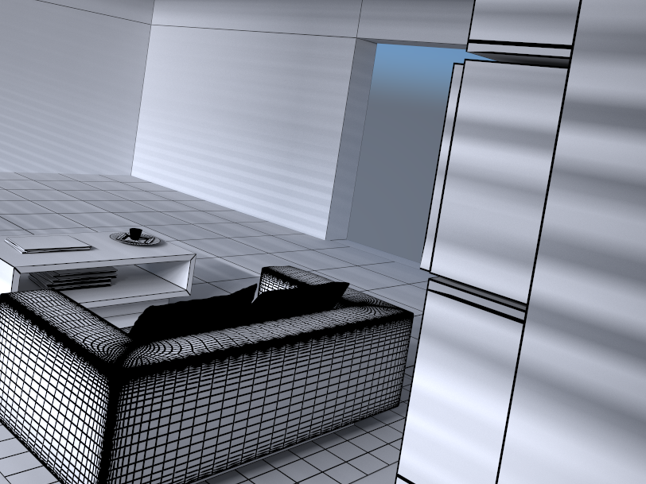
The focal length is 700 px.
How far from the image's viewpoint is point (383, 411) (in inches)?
137

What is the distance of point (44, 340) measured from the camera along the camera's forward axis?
258cm

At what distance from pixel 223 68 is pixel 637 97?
8.29m

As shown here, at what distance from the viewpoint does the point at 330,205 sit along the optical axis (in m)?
7.65

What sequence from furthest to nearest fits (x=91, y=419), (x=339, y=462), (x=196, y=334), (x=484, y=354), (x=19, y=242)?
1. (x=19, y=242)
2. (x=339, y=462)
3. (x=196, y=334)
4. (x=91, y=419)
5. (x=484, y=354)

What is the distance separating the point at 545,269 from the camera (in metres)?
1.00

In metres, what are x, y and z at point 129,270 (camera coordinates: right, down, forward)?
(-1.33, 0.19, 4.86)

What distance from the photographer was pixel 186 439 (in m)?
2.56

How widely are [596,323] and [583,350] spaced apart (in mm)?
42

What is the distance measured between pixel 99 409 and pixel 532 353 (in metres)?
1.70

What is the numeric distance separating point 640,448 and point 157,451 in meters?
1.87

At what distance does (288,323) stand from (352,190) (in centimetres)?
494

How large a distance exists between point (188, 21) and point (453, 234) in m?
8.69

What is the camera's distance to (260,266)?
6.15 meters

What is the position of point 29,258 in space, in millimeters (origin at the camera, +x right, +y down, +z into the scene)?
(-1625, 90, 3913)

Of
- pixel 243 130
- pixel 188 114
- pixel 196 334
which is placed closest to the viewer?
pixel 196 334

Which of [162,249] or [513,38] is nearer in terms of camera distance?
[513,38]

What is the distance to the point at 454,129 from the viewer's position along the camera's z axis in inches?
51.0

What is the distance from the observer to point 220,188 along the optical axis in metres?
8.87

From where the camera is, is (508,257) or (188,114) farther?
(188,114)

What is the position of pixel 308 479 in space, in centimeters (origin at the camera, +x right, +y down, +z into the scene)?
(-6, 93, 293)

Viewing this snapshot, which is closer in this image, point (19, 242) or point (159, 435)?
point (159, 435)

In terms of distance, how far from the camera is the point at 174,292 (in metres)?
4.56
